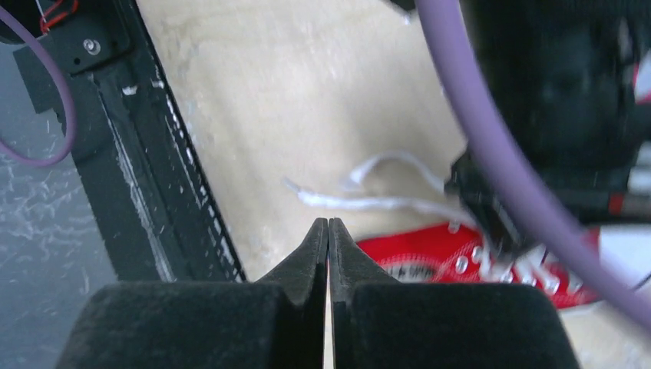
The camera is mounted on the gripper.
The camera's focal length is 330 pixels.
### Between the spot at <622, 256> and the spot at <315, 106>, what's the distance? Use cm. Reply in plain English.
Just about 26.5 centimeters.

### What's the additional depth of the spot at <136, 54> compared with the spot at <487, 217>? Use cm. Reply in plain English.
It's 9.5 centimeters farther away.

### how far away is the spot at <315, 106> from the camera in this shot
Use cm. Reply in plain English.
Maybe 30.4 centimeters.

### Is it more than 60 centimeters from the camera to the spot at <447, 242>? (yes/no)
No

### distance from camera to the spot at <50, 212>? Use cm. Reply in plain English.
31.9 centimeters, roughly.

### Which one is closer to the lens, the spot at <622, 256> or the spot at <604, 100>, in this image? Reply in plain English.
That would be the spot at <604, 100>.

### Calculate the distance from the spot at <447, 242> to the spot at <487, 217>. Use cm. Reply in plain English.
About 4.2 centimeters.

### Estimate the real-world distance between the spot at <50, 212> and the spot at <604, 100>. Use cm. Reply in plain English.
Straight line: 43.1 centimeters.

